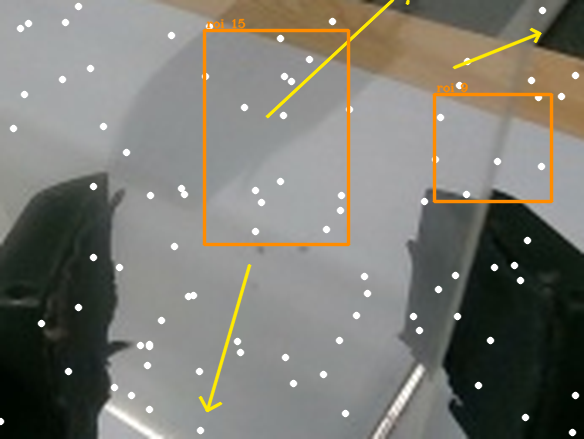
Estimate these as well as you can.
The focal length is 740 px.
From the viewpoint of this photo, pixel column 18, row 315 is 2.8 in away.
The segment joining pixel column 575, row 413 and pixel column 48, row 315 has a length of 2.2 in.
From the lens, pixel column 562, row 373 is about 3.1 in away.
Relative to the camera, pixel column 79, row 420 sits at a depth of 3.2 in.
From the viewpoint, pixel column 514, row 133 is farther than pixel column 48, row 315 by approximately 9.2 in.
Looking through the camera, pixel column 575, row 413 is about 3.2 in away.
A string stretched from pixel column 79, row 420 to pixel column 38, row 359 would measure 0.5 in.
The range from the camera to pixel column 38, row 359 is 2.9 in.
